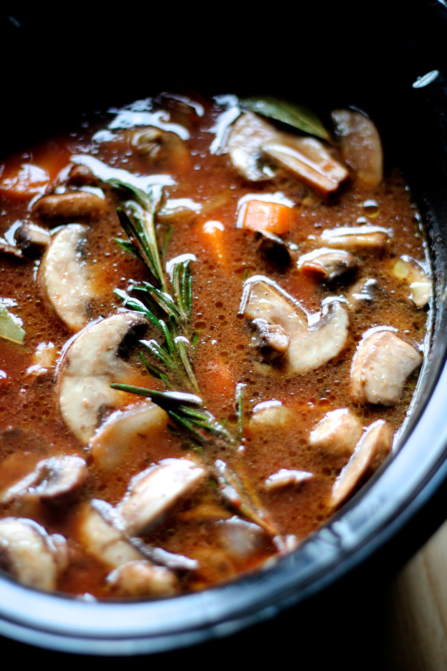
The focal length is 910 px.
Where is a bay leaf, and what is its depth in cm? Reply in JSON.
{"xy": [287, 114], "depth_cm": 39.0}
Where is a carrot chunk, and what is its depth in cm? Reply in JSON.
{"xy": [267, 217], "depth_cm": 36.0}
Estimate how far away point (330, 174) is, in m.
0.370
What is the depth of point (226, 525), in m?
0.304
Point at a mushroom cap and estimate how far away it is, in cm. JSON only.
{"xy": [96, 372], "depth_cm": 32.7}
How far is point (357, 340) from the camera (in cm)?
33.8
